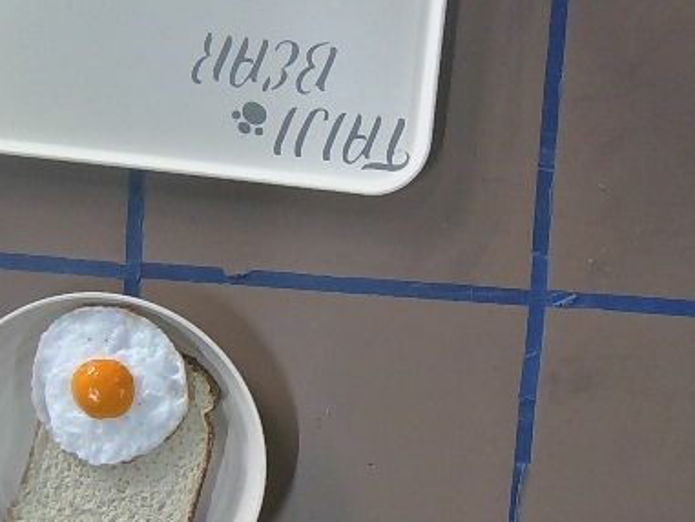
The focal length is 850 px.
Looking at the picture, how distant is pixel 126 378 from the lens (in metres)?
0.495

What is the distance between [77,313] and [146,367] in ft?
0.168

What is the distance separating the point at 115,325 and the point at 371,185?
0.168 metres

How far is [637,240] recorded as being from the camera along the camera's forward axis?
1.619ft

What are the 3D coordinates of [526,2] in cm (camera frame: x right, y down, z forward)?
(10.5, -15.1, 49.9)

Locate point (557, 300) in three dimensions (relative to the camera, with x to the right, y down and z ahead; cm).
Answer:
(12.5, 2.3, 49.9)

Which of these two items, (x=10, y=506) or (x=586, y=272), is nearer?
(x=586, y=272)

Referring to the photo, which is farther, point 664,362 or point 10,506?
point 10,506

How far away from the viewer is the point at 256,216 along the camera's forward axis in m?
0.517

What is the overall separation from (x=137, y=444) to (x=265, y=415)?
0.245 ft

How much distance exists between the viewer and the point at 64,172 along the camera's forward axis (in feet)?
1.736

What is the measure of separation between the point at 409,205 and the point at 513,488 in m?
0.183

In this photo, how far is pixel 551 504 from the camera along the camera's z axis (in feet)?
1.640

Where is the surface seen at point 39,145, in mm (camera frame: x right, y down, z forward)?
(-182, -68, 528)

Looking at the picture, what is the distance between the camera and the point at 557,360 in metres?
0.499

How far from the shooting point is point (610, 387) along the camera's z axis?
0.496 meters

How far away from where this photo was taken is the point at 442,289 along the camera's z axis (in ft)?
1.659

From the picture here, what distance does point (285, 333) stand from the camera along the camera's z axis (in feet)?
1.690

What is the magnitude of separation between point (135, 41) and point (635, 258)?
0.322 meters

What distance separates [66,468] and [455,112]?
0.311 meters
